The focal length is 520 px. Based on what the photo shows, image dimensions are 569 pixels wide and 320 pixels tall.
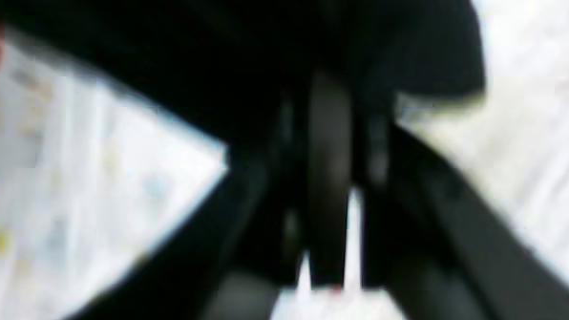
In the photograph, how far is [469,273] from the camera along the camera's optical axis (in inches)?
2.50

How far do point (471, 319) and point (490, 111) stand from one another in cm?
19.8

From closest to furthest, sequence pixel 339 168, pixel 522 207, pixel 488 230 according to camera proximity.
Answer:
pixel 488 230 → pixel 339 168 → pixel 522 207

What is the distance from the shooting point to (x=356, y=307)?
268mm

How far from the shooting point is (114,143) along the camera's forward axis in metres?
0.217

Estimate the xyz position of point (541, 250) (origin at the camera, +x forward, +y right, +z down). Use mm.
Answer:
(281, 145, 51)

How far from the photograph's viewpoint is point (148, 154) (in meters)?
0.221

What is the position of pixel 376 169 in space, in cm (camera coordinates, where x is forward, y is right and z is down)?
(8.9, 1.6, 0.2)

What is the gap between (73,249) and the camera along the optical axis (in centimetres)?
23.1

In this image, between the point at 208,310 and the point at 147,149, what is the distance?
16.4 cm

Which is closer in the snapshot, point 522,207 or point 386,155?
point 386,155

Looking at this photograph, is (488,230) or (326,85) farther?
(326,85)

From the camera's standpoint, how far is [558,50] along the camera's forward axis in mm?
237

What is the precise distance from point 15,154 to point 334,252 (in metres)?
0.161

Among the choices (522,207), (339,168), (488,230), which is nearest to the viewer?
(488,230)

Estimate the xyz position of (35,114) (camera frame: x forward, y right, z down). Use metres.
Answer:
(0.207, -0.092, -0.017)

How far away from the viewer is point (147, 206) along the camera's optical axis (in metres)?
0.230

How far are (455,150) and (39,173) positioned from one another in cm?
18.0

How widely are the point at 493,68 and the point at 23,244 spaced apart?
216mm

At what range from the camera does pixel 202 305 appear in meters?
0.063

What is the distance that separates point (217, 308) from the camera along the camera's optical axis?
0.217 ft

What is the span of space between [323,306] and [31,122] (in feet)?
0.506
